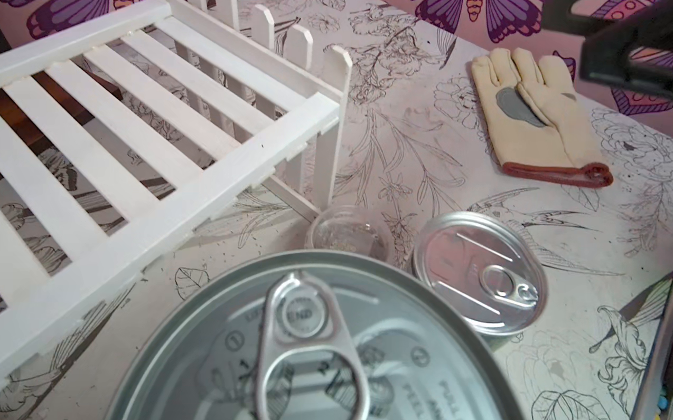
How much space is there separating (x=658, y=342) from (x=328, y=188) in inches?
12.30

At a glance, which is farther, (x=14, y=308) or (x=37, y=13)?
(x=37, y=13)

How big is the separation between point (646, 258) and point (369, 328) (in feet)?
1.411

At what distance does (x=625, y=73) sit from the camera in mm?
141

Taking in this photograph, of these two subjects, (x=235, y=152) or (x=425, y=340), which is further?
(x=235, y=152)

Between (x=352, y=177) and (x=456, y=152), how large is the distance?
13.7 centimetres

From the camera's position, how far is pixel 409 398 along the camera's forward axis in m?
0.067

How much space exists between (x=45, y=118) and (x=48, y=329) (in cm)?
15.0

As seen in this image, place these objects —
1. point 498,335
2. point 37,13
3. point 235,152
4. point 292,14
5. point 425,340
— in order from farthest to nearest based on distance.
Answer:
point 292,14
point 37,13
point 235,152
point 498,335
point 425,340

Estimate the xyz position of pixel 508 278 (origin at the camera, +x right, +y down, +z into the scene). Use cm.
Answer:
(9.7, 3.7, 20.6)

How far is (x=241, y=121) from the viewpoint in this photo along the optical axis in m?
0.238

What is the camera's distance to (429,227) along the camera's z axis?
0.220 m

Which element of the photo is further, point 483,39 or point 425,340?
point 483,39

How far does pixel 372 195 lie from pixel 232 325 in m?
0.324

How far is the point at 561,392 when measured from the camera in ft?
0.937

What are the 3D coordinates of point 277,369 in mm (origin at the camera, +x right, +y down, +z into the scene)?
(-12, 29, 67)

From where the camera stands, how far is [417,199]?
0.391 meters

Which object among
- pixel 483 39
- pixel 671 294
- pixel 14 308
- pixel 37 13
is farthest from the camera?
pixel 483 39

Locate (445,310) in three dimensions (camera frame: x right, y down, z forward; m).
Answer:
(0.023, 0.021, 0.078)

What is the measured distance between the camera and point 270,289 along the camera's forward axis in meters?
0.076

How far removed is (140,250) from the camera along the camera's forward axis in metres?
0.165

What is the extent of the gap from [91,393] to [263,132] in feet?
0.718

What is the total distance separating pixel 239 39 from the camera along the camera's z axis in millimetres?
271
